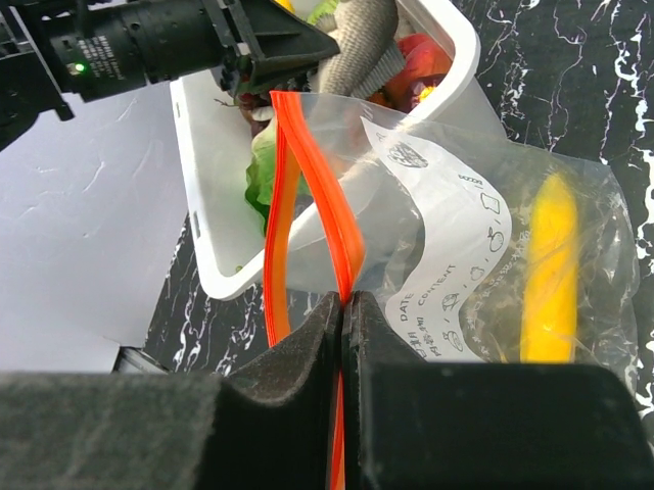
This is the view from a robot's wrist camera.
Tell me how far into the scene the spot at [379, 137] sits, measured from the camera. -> Its depth is about 7.8 inches.
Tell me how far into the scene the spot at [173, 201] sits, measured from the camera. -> Its depth is about 33.2 inches.
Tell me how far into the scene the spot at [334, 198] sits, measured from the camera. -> Its depth is about 5.7 inches.
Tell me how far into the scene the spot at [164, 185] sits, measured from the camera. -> Its depth is about 32.6 inches.
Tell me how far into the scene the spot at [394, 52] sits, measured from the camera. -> Its depth is about 15.8 inches.
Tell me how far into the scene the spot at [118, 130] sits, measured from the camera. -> Its depth is about 30.1 inches.
